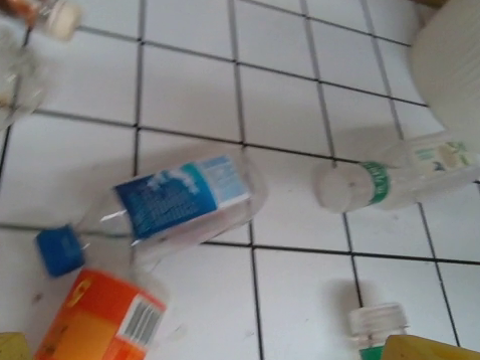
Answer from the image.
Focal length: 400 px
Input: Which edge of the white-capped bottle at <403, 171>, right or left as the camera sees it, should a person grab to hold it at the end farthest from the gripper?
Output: Right.
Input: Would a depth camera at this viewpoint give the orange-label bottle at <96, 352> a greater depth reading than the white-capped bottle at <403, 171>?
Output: No.
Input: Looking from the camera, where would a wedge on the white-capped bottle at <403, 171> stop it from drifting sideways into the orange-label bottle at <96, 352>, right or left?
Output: Left.
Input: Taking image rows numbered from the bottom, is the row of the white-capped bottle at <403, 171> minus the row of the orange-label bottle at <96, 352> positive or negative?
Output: Positive.
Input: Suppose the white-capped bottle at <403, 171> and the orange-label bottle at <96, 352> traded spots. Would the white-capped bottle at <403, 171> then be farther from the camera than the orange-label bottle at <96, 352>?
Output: No.
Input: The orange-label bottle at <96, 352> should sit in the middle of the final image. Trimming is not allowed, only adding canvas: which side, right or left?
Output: Left.
